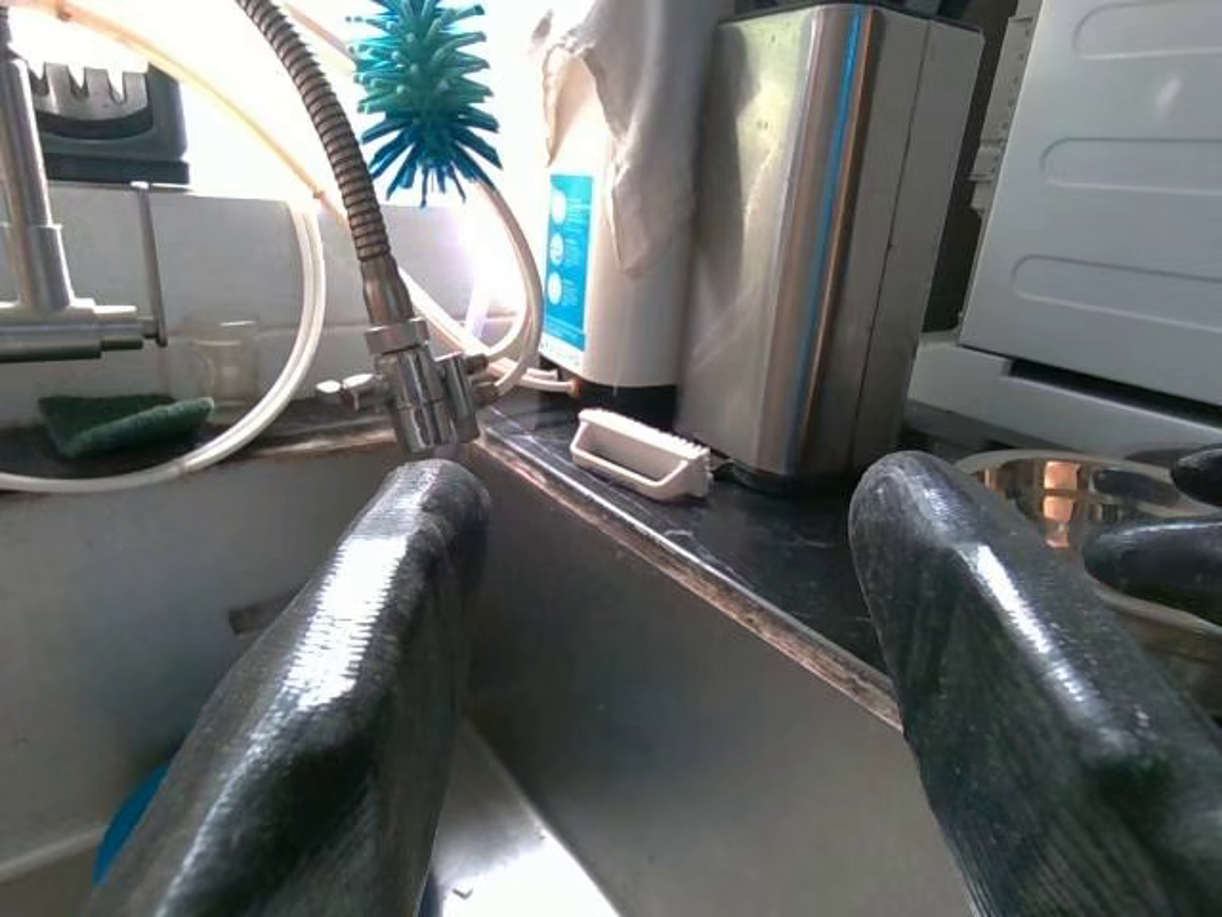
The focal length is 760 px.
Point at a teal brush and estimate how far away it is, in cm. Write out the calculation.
Pixel: (413, 67)
Edges: (361, 106), (489, 92)
Span in the image = √((489 - 361)² + (106 - 92)²) = 129 px
True span ≈ 5.0 cm
Distance from the camera = focal length · true span / span in the image = 760 · 5.0 / 129 = 29.5 cm
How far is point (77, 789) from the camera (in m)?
0.40
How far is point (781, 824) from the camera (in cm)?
28.4
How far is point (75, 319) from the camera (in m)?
0.35
